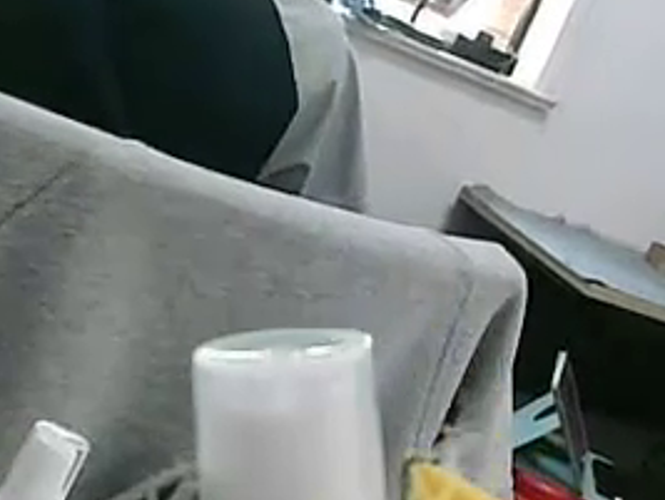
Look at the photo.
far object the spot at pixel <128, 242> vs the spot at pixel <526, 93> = spot at pixel <526, 93>
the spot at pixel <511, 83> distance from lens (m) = 2.58
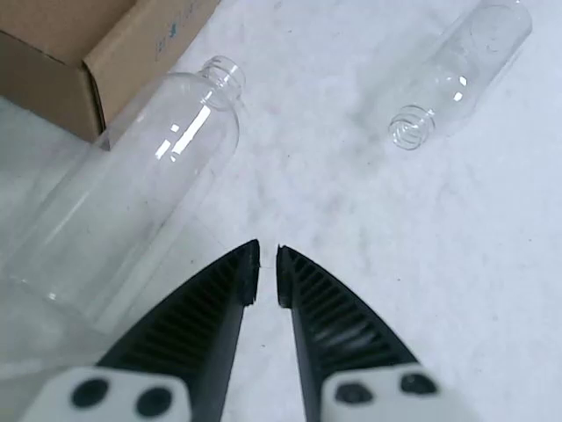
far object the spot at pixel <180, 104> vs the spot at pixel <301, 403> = spot at pixel <180, 104>
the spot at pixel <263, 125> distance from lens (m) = 0.20
